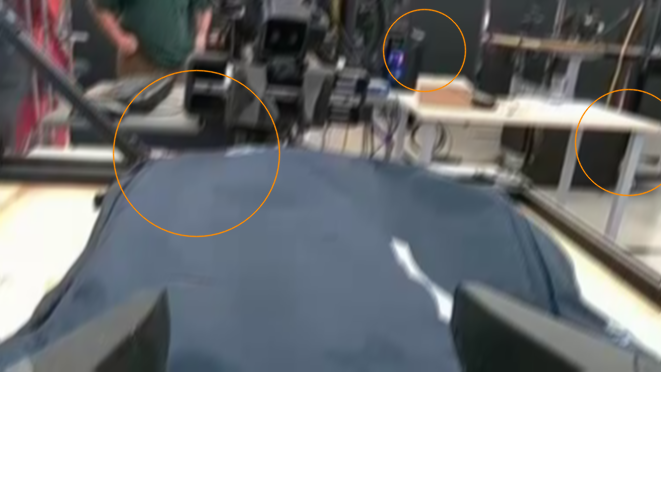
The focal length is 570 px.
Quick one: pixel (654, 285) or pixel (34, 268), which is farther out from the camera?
Pixel (654, 285)

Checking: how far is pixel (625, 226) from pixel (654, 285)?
3.533 m

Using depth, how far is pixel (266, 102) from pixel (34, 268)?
0.260 m

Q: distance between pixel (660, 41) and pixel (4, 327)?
5.186 m

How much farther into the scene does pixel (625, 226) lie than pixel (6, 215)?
3.170 m

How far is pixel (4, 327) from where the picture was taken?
0.390 m

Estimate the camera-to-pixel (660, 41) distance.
4.652 m

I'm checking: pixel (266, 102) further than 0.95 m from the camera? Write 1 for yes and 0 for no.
0

